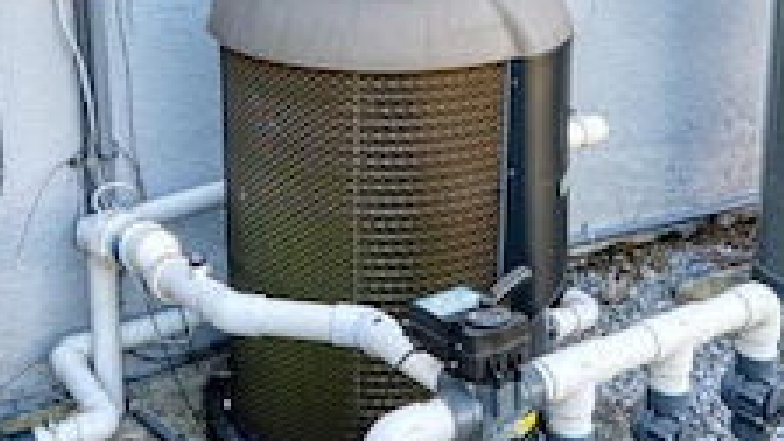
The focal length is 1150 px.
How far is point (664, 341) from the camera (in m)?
1.75
